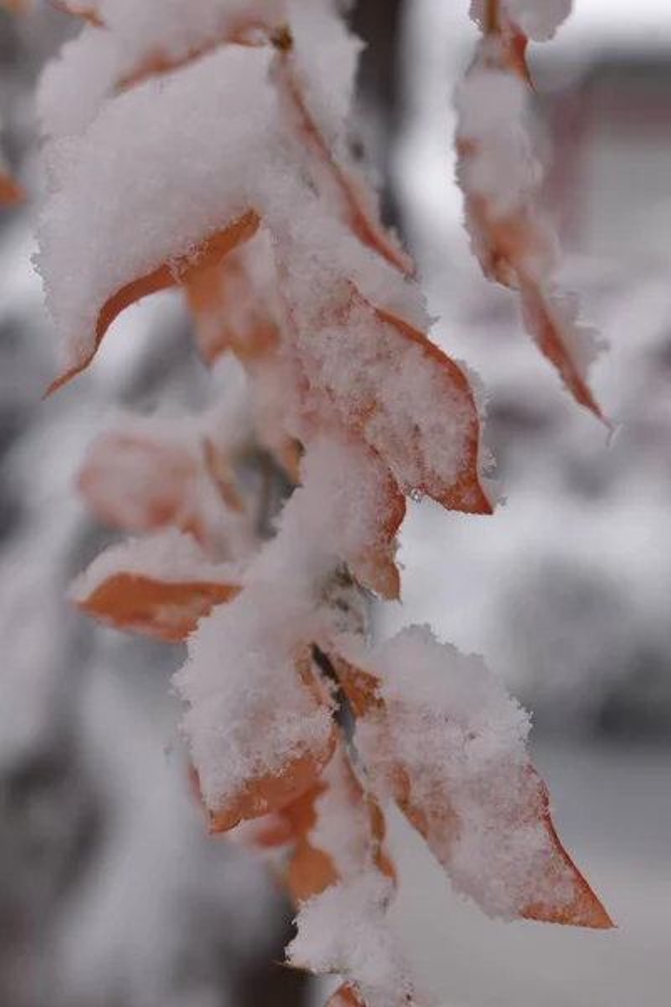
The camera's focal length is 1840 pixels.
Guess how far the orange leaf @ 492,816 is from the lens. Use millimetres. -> The camera is 290 millimetres from the orange leaf @ 492,816.
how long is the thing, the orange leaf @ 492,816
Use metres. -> Looks like 0.060 metres.
